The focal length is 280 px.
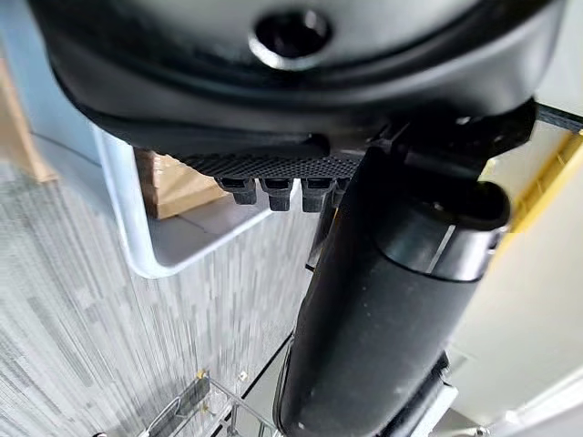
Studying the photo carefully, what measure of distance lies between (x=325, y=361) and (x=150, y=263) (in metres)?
0.37

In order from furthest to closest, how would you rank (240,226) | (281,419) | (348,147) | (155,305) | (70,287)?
1. (155,305)
2. (70,287)
3. (240,226)
4. (281,419)
5. (348,147)

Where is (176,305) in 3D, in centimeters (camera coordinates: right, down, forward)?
(-56.7, 32.7, 122.4)

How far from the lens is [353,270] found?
61 millimetres

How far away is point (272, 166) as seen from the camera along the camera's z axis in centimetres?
9.4

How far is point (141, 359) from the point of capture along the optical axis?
1.17m

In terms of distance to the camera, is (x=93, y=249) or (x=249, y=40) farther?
(x=93, y=249)

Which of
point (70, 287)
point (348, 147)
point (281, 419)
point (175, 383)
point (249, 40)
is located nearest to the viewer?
point (249, 40)

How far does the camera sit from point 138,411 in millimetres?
1310

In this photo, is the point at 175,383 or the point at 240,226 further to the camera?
the point at 175,383

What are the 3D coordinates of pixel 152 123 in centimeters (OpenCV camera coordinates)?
(-3.1, -2.2, 5.6)

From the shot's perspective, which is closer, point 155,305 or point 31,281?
point 31,281

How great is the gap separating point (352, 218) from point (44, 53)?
444mm

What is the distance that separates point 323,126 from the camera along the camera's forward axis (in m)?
0.06

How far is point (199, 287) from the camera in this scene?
132.5 cm

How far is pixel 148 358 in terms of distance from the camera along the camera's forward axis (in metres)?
1.21

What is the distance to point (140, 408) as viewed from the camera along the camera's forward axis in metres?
1.31

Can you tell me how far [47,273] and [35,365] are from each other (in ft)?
0.98

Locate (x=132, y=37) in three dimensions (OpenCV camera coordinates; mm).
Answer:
(-26, -29, 41)

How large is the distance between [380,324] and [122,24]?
71 millimetres

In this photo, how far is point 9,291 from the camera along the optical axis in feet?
2.08

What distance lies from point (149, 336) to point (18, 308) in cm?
54.6

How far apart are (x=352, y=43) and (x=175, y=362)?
1.67m
